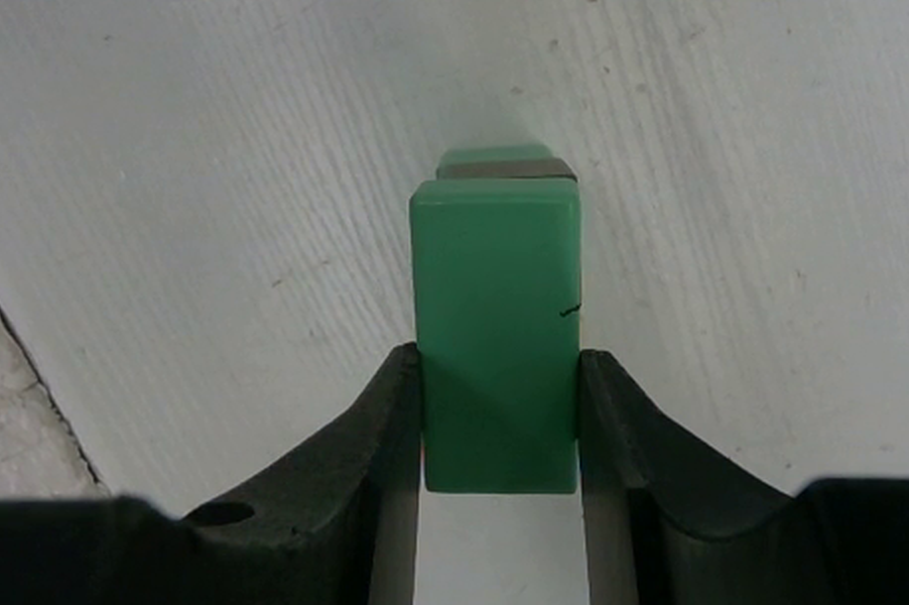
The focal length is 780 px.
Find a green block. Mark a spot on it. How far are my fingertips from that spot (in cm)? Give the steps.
Where the fingertips would meet: pixel (508, 346), depth ≈ 14.9 cm
Green block: pixel (493, 239), depth ≈ 13.7 cm
Forward = object depth - fingertip depth = 13.7 - 14.9 = -1.2 cm
Right of the fingertips ≈ -0.3 cm
Down from the fingertips ≈ -2.0 cm
Distance = sqrt(forward^2 + right^2 + down^2) = sqrt((-1.2)^2 + (-0.3)^2 + (-2.0)^2) = 2.4 cm
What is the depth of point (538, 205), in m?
0.14
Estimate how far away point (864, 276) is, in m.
0.23
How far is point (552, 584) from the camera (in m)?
0.25
